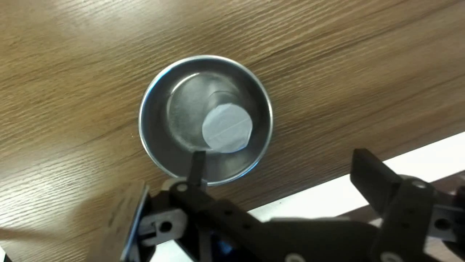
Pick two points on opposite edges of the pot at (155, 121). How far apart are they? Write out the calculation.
Real size ≈ 13.1 cm
Edges: (141, 103), (271, 134)
Size in pixels = √((271 − 141)² + (134 − 103)²) = 134 px
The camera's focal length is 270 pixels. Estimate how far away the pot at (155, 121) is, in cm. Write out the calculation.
Distance = focal length × real size ÷ size in pixels = 270 × 13.1 ÷ 134 = 26.4 cm
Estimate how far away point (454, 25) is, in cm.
27.0
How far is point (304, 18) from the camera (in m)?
0.259
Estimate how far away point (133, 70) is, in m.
0.262
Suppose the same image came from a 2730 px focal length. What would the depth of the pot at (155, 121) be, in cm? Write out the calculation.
Distance = focal length × real size ÷ size in pixels = 2730 × 13.1 ÷ 134 = 266.9 cm
